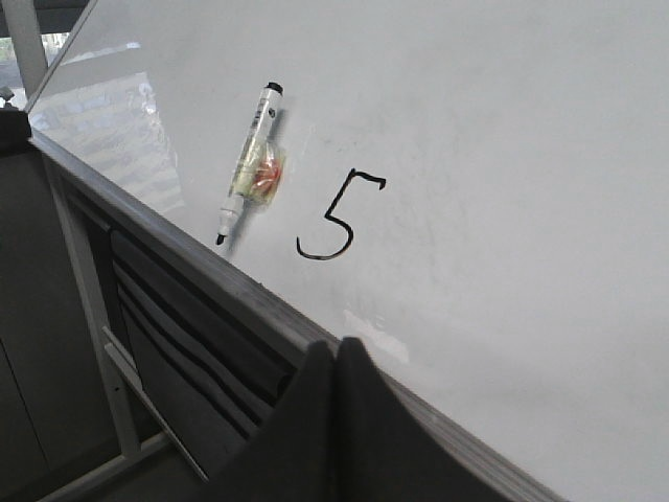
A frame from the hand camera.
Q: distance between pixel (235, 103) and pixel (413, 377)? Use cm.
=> approx. 30.8 centimeters
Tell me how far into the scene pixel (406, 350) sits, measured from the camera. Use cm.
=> approx. 28.2 centimeters
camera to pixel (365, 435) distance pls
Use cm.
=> approx. 7.6 centimeters
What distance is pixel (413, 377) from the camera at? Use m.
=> approx. 0.275 meters
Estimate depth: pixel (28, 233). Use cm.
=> approx. 91.6 centimeters
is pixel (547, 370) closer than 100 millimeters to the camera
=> no
